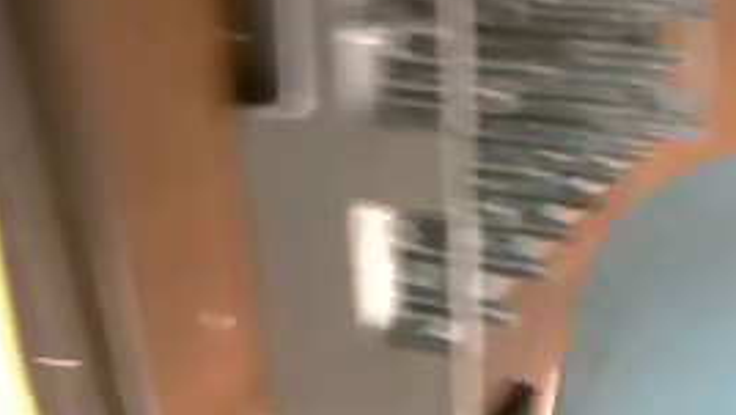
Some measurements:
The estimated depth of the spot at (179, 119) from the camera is 35.3 cm.
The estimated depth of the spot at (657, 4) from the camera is 71.1 cm.
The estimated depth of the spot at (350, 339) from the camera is 38.0 cm.
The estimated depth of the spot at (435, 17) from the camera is 32.0 cm.
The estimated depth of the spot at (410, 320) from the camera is 36.8 cm.
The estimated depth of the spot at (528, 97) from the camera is 58.7 cm.
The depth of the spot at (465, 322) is 36.0 cm.
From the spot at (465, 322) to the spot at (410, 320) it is 2.3 cm.
